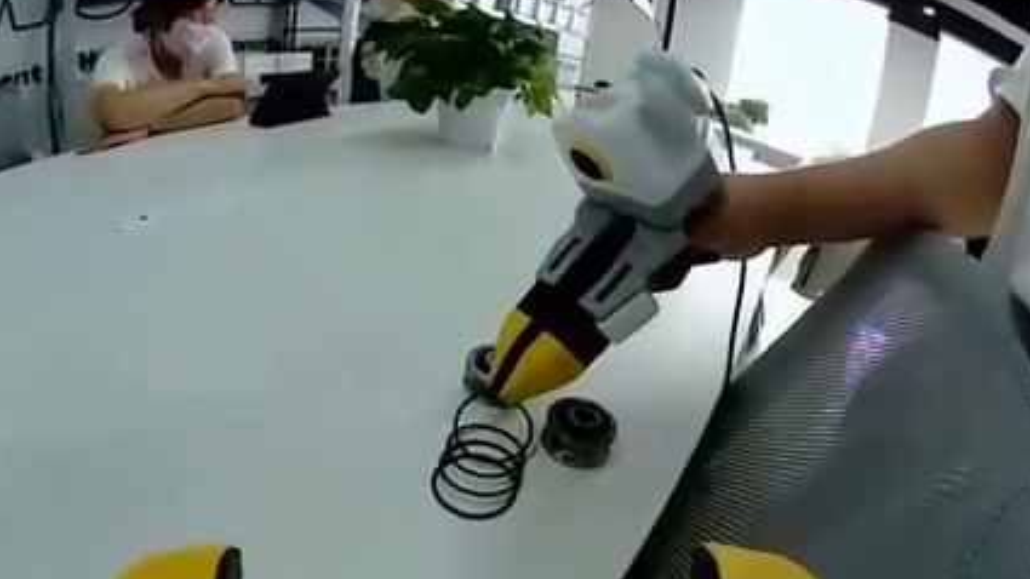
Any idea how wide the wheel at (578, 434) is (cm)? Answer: around 4 cm
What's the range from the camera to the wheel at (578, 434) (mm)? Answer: around 273 mm
